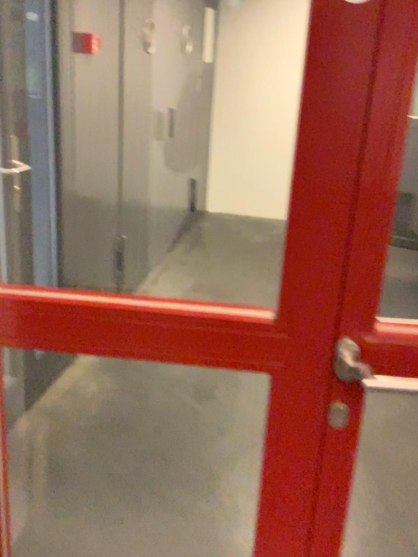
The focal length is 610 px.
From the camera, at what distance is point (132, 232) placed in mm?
3705

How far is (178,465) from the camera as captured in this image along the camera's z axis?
235cm

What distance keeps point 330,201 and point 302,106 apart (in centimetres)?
14

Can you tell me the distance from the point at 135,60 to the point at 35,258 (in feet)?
4.38

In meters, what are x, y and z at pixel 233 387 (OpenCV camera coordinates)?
(0.11, 0.50, 2.86)

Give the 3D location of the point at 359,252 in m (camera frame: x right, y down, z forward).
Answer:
(0.22, -0.04, 0.90)

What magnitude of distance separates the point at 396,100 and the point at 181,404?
2093 mm

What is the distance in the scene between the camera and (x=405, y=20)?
0.77 m

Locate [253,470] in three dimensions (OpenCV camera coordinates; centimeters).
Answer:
(16, 71, 233)

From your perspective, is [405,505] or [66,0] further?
[66,0]

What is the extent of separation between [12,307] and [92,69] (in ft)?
6.46

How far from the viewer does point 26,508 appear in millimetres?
2089

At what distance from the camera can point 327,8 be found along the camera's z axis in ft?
2.61

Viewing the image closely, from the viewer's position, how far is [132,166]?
11.6ft

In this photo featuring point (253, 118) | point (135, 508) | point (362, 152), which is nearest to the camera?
point (362, 152)

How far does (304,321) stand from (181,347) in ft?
0.68

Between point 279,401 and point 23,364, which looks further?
point 23,364

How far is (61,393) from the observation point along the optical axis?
2.70 metres

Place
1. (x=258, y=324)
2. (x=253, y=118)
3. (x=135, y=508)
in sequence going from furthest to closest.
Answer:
1. (x=135, y=508)
2. (x=253, y=118)
3. (x=258, y=324)

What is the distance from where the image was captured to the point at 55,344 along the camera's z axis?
1.02m

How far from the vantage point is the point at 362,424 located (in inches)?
107

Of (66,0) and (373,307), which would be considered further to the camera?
(66,0)

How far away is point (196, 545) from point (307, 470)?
1111 millimetres
